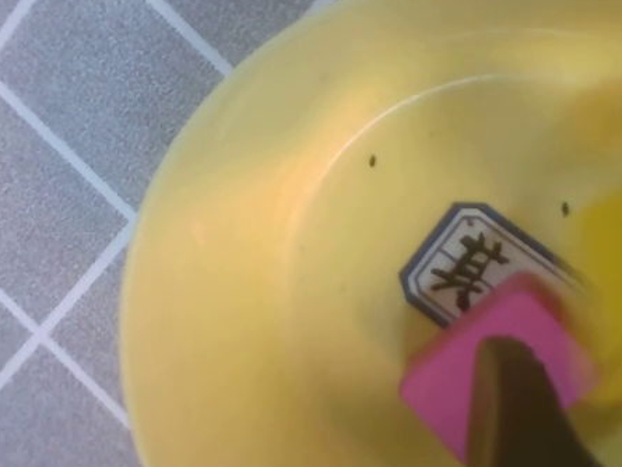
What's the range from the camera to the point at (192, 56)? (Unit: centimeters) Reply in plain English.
The camera sees the point at (192, 56) at a depth of 17.3cm.
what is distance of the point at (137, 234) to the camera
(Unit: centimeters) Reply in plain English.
The point at (137, 234) is at a depth of 13.2cm.
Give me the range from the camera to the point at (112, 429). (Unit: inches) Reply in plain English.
The point at (112, 429) lies at roughly 7.8in from the camera.
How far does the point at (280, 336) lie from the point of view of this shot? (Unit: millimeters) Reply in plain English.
Relative to the camera, the point at (280, 336) sits at a depth of 174mm.
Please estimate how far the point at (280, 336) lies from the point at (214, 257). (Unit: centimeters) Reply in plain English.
Between the point at (280, 336) and the point at (214, 257), the distance is 3.0cm.
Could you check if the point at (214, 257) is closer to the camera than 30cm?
yes
